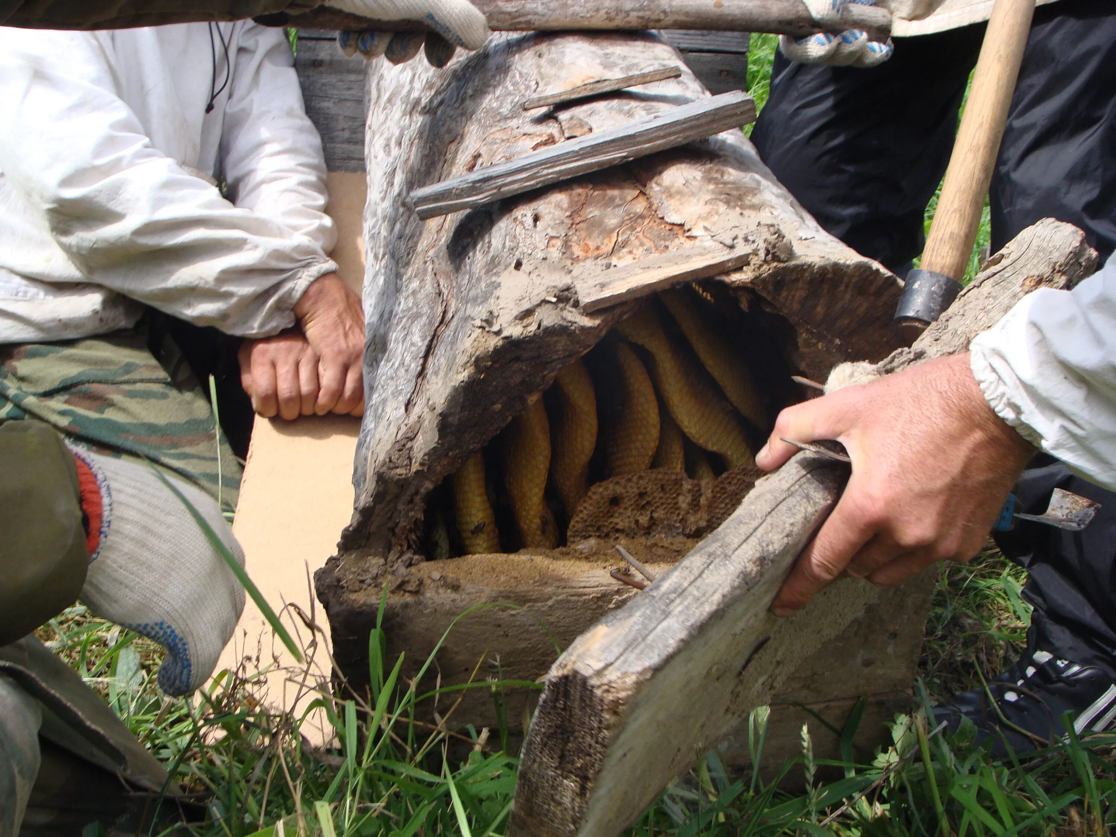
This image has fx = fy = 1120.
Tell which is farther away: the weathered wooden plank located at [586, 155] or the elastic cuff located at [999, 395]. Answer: the weathered wooden plank
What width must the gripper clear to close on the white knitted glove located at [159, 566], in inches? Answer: 4.2 in
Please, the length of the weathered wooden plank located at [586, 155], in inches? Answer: 10.4 in
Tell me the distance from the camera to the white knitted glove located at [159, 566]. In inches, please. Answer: 29.1 in
